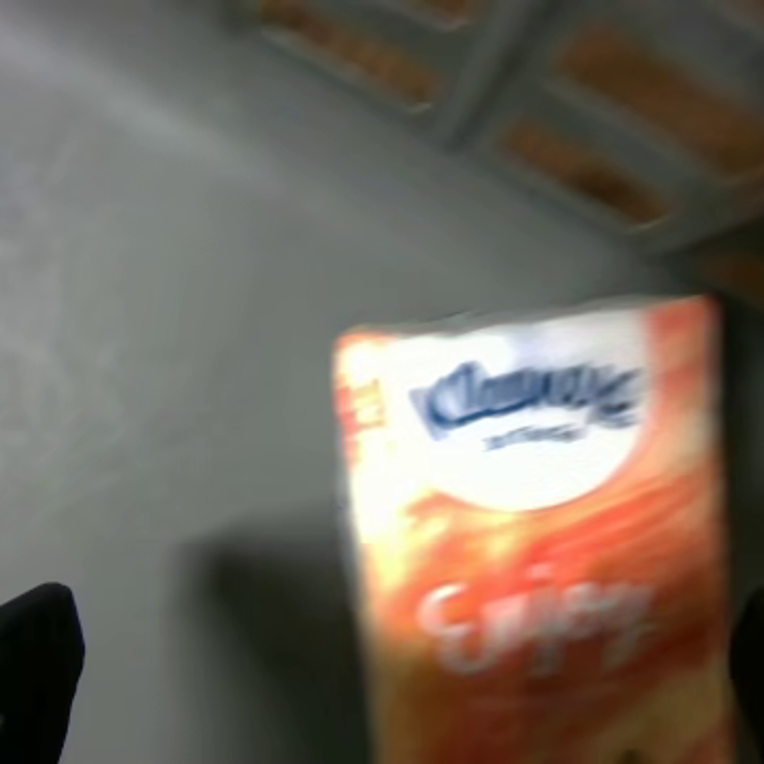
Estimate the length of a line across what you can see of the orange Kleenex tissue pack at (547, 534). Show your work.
Actual span ≈ 5.3 cm
Endpoints: (354, 541), (725, 529)
Apparent span = √((725 - 354)² + (541 - 529)²) = 371 px
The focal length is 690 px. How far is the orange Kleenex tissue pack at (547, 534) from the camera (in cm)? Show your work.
Depth = focal length × actual span / apparent span = 690 × 5.3 / 371 = 9.9 cm
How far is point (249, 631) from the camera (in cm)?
12.1
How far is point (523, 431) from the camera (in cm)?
9.2
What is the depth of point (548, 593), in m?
0.093
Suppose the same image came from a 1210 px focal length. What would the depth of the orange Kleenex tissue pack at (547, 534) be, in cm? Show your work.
Depth = focal length × actual span / apparent span = 1210 × 5.3 / 371 = 17.3 cm
